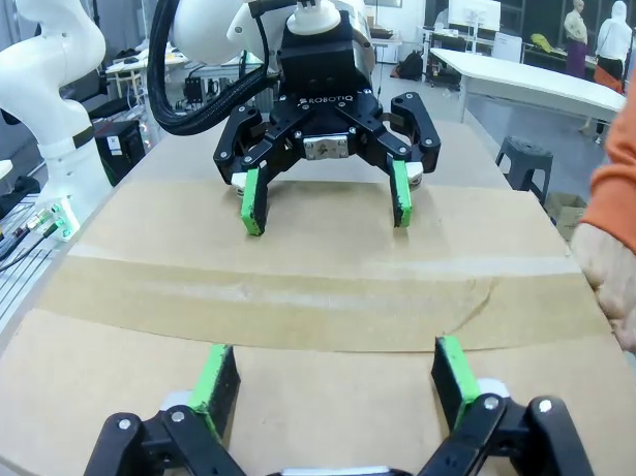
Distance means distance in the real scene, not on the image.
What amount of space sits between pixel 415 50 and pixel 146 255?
15.577 ft

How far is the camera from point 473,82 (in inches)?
47.82

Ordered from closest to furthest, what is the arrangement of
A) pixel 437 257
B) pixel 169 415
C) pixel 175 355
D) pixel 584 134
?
pixel 169 415
pixel 175 355
pixel 437 257
pixel 584 134

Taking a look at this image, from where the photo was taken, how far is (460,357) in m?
0.117

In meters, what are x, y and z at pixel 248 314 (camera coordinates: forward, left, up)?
(0.184, 0.035, -0.038)

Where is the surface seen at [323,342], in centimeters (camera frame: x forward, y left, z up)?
(17.1, -0.2, -4.9)

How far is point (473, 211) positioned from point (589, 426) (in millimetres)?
175

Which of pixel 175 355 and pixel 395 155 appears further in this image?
pixel 395 155

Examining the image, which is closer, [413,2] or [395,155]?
[395,155]

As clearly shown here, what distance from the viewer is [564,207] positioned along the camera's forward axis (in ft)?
5.618

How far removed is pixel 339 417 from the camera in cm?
13.9

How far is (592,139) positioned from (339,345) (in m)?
4.316

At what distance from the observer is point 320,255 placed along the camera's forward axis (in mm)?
220

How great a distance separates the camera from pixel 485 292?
0.634 feet

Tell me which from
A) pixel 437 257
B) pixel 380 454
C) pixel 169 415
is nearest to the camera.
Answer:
pixel 169 415

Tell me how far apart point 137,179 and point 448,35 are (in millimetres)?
4011

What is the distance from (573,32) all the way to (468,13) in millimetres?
1502

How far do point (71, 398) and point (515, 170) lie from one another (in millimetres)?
2085

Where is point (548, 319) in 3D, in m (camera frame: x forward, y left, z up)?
(0.174, -0.126, -0.044)

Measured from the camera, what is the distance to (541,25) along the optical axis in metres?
4.119

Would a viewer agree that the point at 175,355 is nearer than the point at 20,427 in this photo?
No

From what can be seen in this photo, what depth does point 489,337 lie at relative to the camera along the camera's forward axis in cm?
16.9

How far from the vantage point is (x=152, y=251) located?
22.2cm
